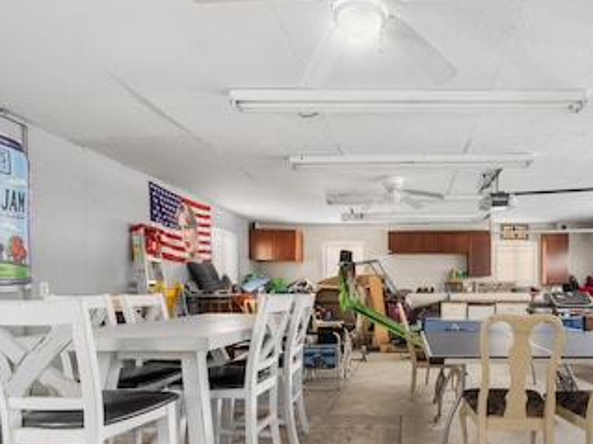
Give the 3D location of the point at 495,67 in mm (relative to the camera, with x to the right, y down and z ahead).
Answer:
(1355, -1015, 2600)

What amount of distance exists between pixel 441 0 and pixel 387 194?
11.6ft

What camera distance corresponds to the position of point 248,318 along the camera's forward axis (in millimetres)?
3248

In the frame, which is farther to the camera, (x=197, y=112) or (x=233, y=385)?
(x=197, y=112)

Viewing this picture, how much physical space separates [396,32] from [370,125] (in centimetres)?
174

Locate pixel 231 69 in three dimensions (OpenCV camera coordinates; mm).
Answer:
(-339, -968, 3083)

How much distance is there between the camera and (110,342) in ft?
6.79

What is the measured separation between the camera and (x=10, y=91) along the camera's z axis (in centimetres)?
386

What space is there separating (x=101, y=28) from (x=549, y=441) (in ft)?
11.4

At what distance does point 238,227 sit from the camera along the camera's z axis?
8.61 m

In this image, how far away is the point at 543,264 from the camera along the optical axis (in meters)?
7.41

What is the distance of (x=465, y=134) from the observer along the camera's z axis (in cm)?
372

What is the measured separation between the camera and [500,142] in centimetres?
379

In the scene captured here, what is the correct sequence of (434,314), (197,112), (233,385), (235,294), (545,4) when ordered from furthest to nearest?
(434,314) > (235,294) > (197,112) > (233,385) > (545,4)

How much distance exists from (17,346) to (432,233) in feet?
24.3

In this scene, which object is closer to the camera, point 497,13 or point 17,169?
point 497,13

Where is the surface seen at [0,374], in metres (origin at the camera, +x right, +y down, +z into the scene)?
(-1.10, 0.63, 1.85)

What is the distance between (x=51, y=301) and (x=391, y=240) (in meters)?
7.18

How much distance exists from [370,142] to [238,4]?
205 cm

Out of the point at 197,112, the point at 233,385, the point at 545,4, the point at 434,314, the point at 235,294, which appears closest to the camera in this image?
the point at 545,4

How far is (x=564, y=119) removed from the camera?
10.4 feet

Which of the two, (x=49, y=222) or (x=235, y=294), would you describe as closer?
(x=49, y=222)

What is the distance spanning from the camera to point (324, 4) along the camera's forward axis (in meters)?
2.30
